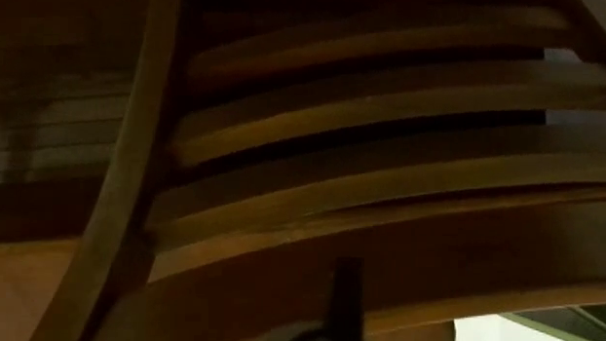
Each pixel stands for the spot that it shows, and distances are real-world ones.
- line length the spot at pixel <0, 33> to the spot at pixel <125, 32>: 0.21 m.
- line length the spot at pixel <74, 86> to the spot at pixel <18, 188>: 0.80 m.
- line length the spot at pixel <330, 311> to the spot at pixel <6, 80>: 1.34 m.
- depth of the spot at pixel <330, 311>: 0.14 m.
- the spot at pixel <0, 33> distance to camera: 1.29 m.
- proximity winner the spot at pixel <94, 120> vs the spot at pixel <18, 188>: The spot at pixel <18, 188>.
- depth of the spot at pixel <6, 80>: 1.35 m.
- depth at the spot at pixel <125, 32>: 1.30 m.
